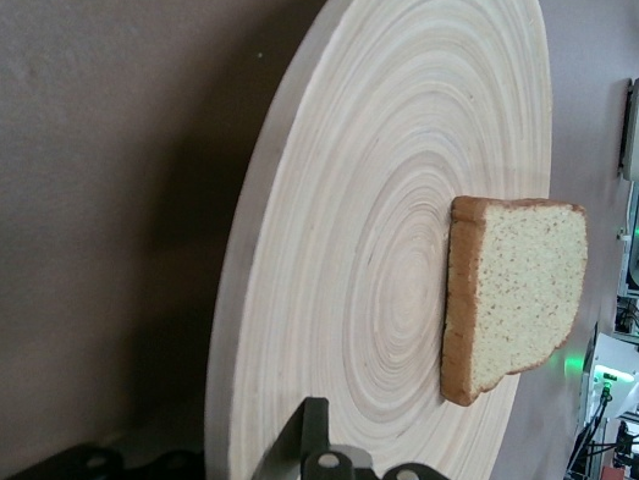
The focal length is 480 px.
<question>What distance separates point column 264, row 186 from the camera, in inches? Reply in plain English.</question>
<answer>Around 3.6 inches.</answer>
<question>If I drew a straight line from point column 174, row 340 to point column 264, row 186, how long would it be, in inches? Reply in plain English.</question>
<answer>They're about 2.6 inches apart.</answer>
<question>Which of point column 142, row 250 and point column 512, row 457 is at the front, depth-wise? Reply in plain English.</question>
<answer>The closer one is point column 142, row 250.</answer>
